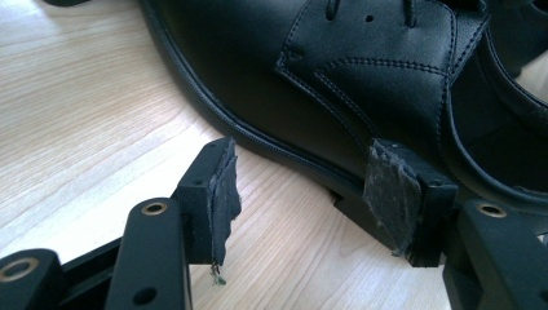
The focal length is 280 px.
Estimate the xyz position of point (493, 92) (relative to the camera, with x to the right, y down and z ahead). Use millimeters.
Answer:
(119, -34, 152)

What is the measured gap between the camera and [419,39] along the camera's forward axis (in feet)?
0.372

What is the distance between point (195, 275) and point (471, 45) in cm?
15.8

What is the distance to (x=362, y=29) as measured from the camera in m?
0.121

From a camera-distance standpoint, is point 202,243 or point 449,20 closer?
point 202,243

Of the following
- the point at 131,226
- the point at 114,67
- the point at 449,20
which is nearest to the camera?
the point at 131,226

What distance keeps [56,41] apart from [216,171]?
0.505ft

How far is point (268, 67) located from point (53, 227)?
123 millimetres

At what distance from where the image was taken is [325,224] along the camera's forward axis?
0.560 ft

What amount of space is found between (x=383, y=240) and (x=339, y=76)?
0.110 m

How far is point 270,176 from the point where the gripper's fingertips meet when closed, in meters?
0.060

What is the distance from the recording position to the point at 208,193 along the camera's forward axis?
74 millimetres

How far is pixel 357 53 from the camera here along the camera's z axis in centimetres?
12.0

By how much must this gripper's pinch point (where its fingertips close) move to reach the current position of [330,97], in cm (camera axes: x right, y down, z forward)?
(1.6, -3.4, 1.4)

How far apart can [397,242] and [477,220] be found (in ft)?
0.092

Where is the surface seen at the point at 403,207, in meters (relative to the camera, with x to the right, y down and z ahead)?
(0.038, 0.015, 0.082)

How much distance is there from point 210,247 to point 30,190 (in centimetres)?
10.8

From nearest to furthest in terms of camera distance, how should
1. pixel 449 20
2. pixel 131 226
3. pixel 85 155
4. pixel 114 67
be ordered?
pixel 131 226 < pixel 449 20 < pixel 85 155 < pixel 114 67

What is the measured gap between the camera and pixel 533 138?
149 millimetres

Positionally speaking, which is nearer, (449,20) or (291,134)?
(449,20)

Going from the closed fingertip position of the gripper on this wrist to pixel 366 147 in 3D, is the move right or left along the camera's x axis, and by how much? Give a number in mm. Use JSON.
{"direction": "right", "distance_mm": 34}

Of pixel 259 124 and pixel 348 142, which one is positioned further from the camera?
pixel 259 124

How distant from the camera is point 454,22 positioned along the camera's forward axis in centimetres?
11.3

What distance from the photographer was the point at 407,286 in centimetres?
17.2

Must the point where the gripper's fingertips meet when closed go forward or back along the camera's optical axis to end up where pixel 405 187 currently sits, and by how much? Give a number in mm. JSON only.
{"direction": "back", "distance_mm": 33}

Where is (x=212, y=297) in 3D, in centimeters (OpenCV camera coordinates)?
(-3.0, 6.9, 13.5)

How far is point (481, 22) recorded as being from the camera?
0.376 feet
